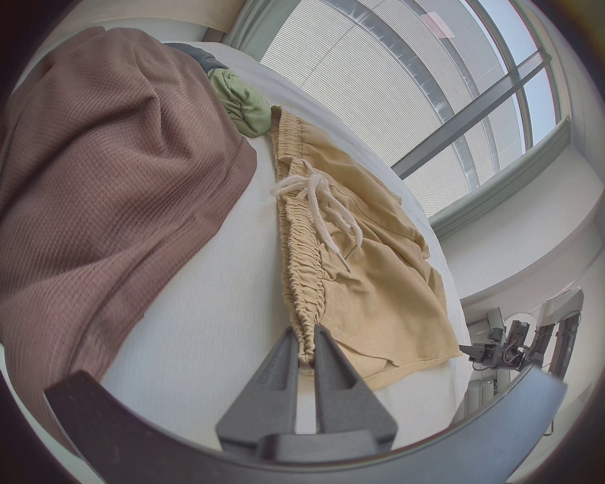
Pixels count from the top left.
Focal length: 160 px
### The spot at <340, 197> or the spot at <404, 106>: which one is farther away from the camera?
the spot at <404, 106>

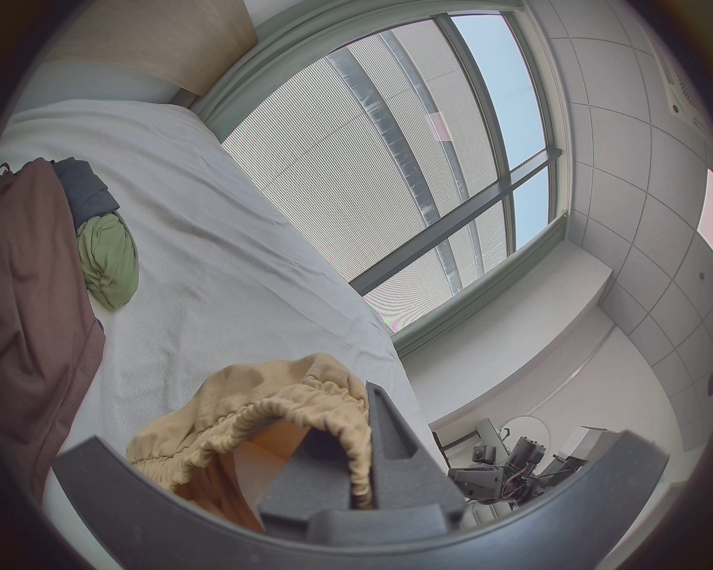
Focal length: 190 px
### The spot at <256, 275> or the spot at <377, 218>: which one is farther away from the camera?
the spot at <377, 218>

